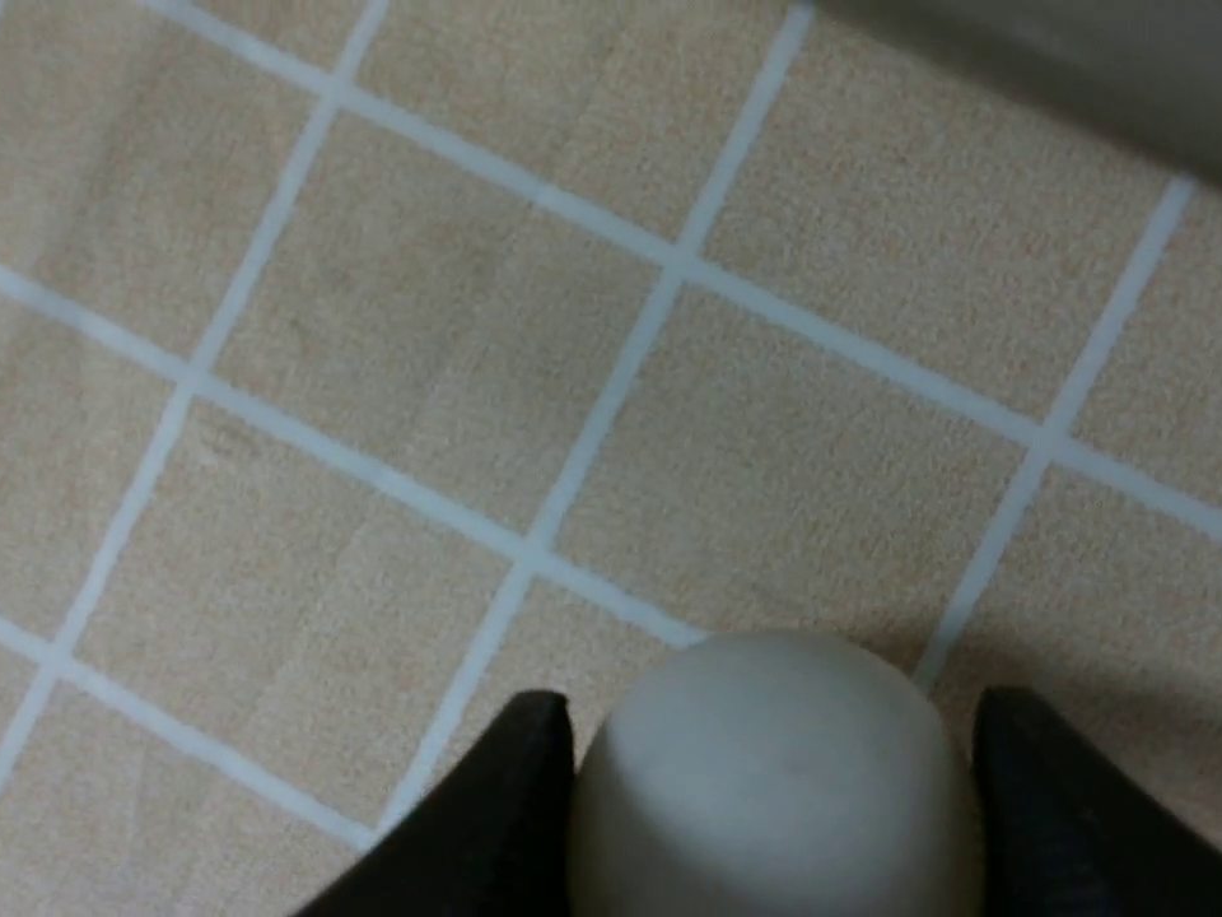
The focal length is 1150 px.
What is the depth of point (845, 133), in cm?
13.5
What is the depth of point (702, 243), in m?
0.137
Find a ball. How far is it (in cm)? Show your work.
Position in the image: (772, 797)
Endpoints: (578, 774), (966, 774)
Size in pixels = 966 - 578 = 388 px
Physical size ≈ 3.5 cm
Distance from the camera = focal length * physical size / size in pixels = 1150 * 3.5 / 388 = 10.4 cm
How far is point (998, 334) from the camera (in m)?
0.133
